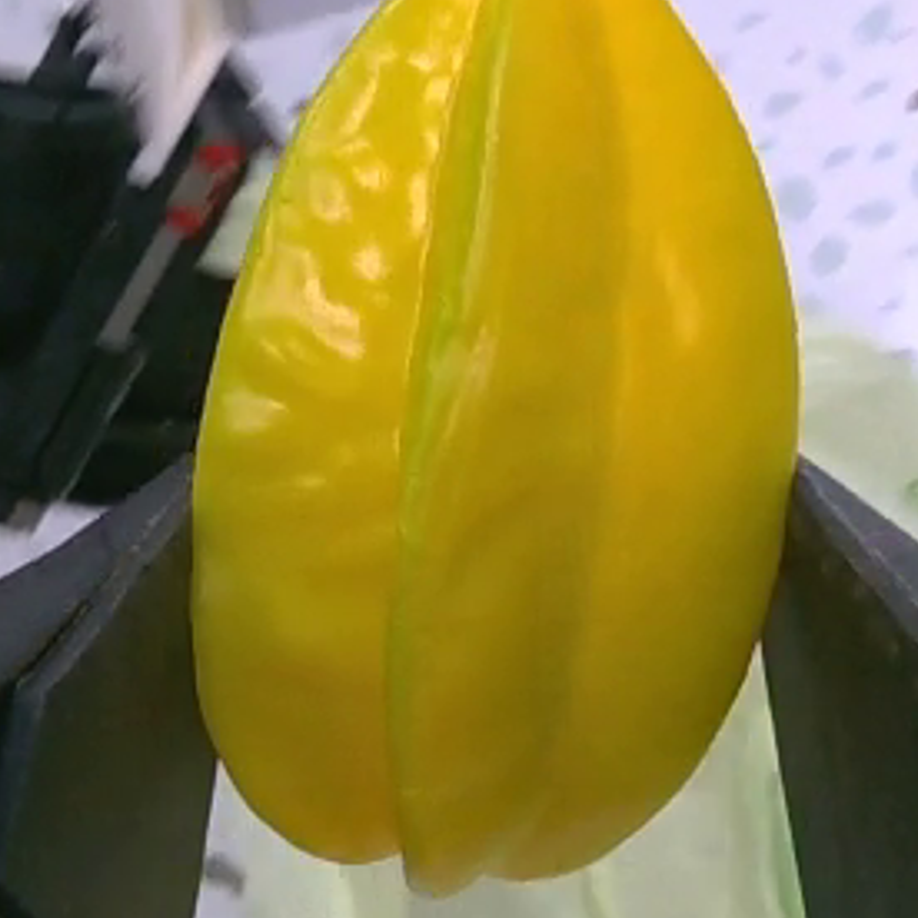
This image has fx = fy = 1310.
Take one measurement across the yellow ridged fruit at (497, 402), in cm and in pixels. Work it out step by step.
Physical span ≈ 5.4 cm
Endpoints: (222, 345), (788, 464)
Apparent span = √((788 − 222)² + (464 − 345)²) = 578 px
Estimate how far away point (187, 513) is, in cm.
12.2
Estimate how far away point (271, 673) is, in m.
0.113
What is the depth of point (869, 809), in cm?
10.1
